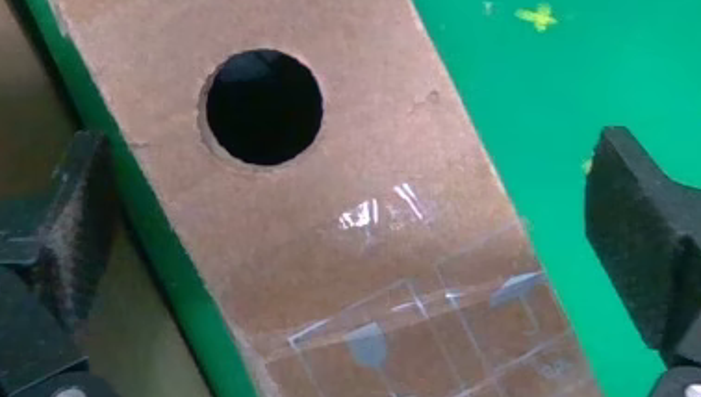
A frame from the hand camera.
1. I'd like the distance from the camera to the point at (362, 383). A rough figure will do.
The depth is 14 cm.
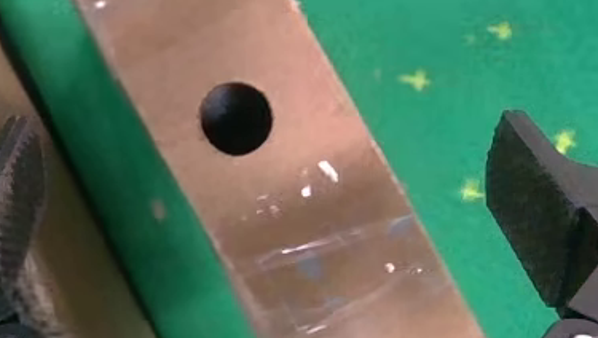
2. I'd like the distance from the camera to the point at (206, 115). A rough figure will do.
The depth is 18 cm.
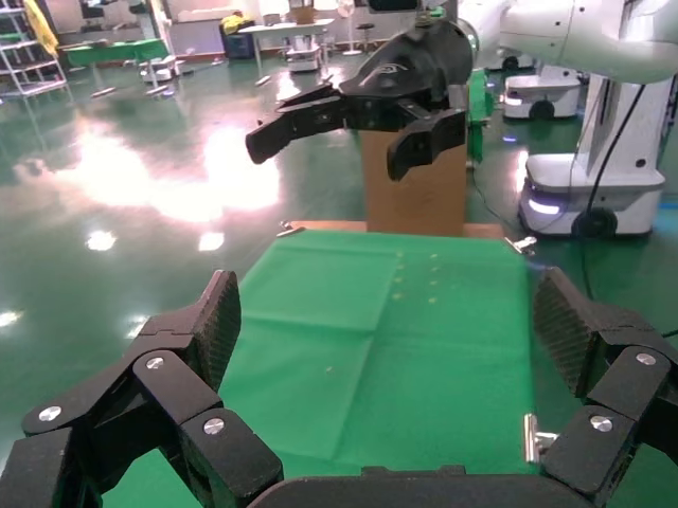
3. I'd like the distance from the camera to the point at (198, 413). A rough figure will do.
The depth is 9 cm.
